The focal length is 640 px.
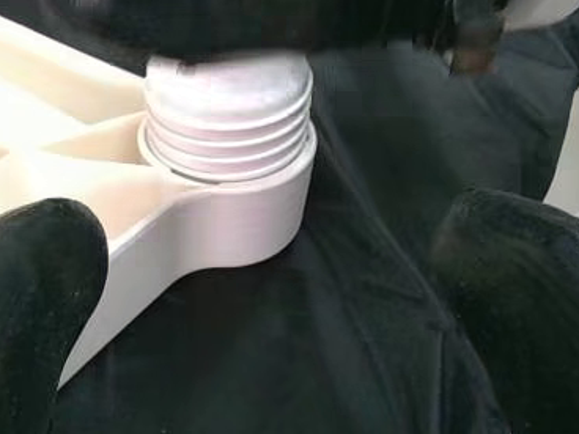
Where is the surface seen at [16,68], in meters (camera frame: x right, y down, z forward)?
(-0.107, -0.058, 0.234)

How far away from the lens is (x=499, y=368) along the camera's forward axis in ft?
0.28

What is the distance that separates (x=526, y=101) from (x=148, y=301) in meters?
0.20

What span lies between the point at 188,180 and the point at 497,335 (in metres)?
0.11

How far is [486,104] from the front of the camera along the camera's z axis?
28.4 cm

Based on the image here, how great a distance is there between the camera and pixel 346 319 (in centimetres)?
19.2

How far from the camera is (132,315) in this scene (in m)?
0.18

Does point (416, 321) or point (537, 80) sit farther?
point (537, 80)

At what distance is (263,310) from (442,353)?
0.05m

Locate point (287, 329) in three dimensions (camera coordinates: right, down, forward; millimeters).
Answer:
(-1, 33, 188)

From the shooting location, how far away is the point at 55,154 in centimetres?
17.1

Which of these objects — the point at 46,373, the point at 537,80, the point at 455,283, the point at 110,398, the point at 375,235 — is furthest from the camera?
the point at 537,80

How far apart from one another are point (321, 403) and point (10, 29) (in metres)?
0.18

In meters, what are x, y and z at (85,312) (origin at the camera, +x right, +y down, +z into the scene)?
(-0.030, 0.014, 0.090)

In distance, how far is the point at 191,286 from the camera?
0.20 metres

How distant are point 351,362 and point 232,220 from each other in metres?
0.05

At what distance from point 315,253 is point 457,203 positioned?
111 mm

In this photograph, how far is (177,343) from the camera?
18.1cm

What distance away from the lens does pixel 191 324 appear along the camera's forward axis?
186 millimetres

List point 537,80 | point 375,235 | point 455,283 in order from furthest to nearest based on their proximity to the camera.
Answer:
point 537,80, point 375,235, point 455,283

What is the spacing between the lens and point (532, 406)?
7.9 centimetres

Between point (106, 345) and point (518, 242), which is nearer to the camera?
point (518, 242)

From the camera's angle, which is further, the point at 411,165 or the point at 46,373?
the point at 411,165
